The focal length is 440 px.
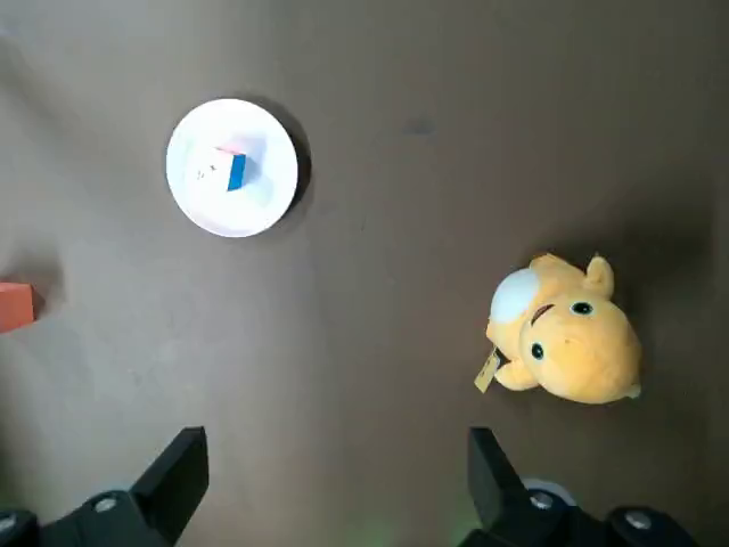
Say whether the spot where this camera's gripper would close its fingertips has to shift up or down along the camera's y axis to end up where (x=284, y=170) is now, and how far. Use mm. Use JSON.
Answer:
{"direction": "up", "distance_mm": 198}

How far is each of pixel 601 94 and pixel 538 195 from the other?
147 millimetres

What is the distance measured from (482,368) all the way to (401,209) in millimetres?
265

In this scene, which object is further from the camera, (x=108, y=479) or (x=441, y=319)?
(x=108, y=479)

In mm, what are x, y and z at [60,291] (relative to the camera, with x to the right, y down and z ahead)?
(-474, 24, 679)

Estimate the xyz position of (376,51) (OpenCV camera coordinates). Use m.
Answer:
(0.014, -0.292, 0.573)

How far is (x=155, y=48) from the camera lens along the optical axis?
59.3 centimetres

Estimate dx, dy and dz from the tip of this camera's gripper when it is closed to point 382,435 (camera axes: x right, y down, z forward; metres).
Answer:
(0.034, 0.197, 0.534)

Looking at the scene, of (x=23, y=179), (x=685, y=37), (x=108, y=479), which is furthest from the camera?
(x=108, y=479)

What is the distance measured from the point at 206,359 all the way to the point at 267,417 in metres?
0.13

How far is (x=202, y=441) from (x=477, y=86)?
563 millimetres

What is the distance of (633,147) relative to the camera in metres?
0.57

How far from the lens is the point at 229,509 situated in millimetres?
740

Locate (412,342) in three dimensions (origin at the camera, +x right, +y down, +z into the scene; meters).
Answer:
(0.069, 0.099, 0.653)

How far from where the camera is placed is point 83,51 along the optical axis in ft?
1.97

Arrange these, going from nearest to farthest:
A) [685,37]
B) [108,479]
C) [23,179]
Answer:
1. [685,37]
2. [23,179]
3. [108,479]

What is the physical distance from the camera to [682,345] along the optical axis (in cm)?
62.5

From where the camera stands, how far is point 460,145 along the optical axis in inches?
23.20

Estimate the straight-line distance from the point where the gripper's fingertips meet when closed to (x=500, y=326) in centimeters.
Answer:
43.0

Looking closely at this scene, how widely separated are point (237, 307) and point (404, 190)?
0.988 ft

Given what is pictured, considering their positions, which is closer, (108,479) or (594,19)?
(594,19)

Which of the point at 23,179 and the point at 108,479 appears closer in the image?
the point at 23,179

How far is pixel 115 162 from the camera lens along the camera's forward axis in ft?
2.07

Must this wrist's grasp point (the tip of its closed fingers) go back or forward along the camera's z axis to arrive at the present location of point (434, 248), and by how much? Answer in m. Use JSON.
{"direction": "forward", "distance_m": 0.466}

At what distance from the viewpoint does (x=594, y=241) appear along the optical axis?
602 mm

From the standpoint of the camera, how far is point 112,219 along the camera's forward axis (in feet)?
2.13

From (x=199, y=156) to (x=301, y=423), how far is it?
0.43 meters
